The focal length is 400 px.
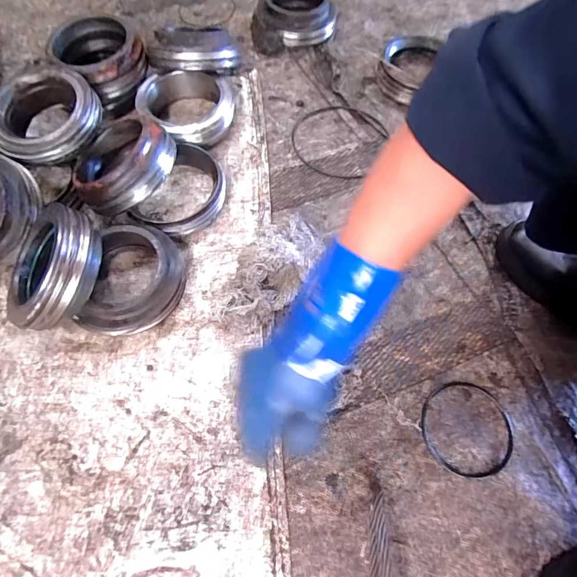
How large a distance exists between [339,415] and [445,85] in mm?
376

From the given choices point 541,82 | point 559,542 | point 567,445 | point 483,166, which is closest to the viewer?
point 541,82

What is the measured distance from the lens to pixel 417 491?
18.21 inches

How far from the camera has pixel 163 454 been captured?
1.542 ft

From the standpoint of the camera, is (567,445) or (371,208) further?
(567,445)

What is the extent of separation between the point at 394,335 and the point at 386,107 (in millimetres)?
427

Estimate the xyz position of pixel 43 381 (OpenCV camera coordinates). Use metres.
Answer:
(-0.309, 0.118, 0.498)

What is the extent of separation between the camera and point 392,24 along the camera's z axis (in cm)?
79.9

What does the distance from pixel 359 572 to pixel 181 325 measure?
353 mm

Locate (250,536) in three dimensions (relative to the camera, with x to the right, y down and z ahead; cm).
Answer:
(-4.1, 27.2, 43.5)

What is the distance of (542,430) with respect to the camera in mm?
491

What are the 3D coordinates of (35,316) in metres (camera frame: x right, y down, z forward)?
(-0.286, 0.031, 0.447)

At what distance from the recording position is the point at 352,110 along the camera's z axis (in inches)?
27.74

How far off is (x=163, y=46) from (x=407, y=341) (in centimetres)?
59.8

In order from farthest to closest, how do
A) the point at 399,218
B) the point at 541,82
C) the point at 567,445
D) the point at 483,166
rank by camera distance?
the point at 567,445 > the point at 399,218 > the point at 483,166 > the point at 541,82

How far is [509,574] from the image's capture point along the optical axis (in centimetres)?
42.5

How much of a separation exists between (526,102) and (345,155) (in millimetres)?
453

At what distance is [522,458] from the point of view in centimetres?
47.6

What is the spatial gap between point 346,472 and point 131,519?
246 millimetres

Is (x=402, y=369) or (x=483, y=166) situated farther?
(x=402, y=369)

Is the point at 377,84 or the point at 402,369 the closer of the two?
the point at 402,369

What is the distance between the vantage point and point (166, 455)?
1.541 feet

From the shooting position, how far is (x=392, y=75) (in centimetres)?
70.5
